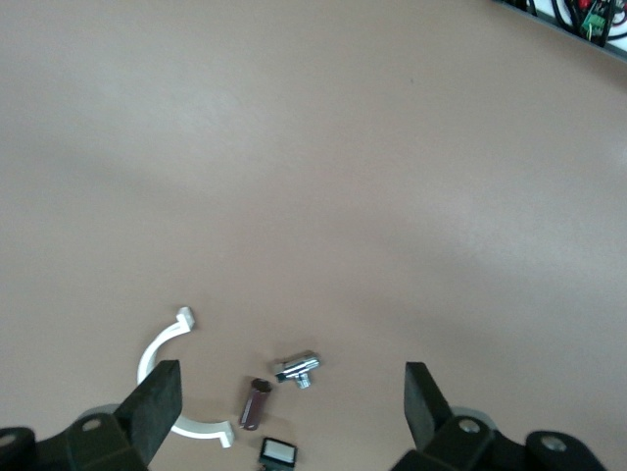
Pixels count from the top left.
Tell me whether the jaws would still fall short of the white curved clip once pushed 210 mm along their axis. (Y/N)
Y.

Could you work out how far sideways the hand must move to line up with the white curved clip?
159 mm to the left, more or less.

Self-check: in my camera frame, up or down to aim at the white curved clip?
Down, in its own frame.

